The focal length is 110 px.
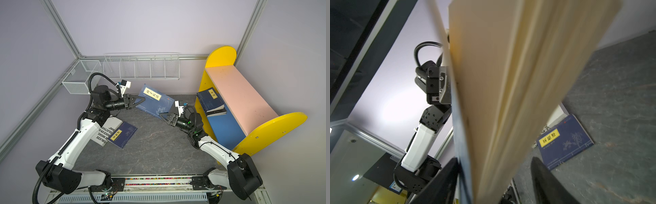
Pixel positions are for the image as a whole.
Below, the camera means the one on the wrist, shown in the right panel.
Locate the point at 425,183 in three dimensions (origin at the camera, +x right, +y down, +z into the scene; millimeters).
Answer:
(-226, 258, 372)

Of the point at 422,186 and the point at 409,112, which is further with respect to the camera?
the point at 409,112

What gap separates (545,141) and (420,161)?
46.6cm

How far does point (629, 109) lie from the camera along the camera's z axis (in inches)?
11.90

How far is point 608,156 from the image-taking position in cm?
29.0

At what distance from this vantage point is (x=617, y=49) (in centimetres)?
43.9

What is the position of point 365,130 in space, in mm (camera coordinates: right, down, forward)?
(-727, 172, 640)

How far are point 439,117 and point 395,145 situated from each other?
602mm

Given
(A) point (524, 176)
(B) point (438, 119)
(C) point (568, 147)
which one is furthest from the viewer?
(A) point (524, 176)

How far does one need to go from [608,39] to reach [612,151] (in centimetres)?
45.3

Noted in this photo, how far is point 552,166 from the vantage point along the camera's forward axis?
0.406 m

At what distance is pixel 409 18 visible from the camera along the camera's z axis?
2.148ft

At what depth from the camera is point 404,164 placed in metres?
0.354

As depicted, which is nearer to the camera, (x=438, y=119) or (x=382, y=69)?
(x=438, y=119)

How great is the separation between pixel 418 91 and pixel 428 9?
0.444 metres

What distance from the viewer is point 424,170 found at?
1.237ft

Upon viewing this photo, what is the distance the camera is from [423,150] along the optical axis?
1.116 feet

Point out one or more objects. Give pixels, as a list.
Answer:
- pages (506, 88)
